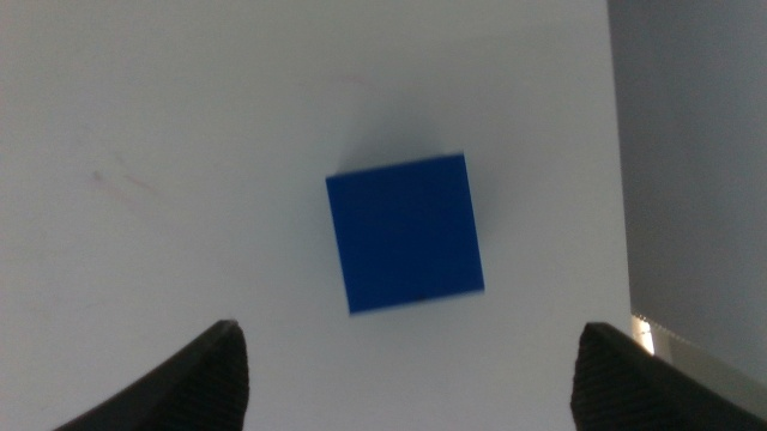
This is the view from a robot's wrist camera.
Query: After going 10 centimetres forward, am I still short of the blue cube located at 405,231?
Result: No.
